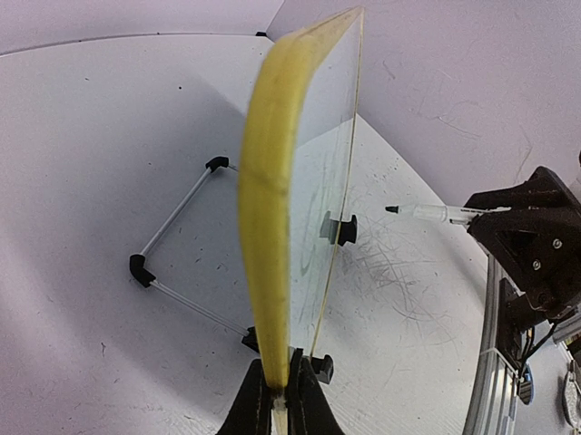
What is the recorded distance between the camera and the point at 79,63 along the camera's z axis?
30.0 cm

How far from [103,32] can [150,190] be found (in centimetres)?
33.3

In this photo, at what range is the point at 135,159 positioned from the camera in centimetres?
26.6

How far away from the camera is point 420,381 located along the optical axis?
275mm

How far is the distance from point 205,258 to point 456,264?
16.60 inches

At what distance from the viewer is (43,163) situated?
0.687 ft

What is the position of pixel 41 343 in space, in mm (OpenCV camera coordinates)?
(-153, 83, 142)

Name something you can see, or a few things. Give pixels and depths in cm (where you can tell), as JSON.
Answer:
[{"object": "whiteboard", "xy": [268, 208], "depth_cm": 4.1}, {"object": "wire stand", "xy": [139, 268]}]

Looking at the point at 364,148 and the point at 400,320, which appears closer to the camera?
the point at 400,320

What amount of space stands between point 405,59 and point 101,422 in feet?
2.31

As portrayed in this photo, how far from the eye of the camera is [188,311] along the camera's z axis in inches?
8.33

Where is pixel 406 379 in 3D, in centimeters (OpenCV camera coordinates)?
(12.7, 17.2, 26.9)

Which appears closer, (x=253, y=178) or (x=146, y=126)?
(x=253, y=178)

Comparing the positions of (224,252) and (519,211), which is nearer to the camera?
(519,211)

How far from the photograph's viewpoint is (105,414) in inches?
5.47

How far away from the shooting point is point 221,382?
0.19m

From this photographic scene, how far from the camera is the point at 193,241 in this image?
0.25 meters

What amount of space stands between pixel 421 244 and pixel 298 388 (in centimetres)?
41.6
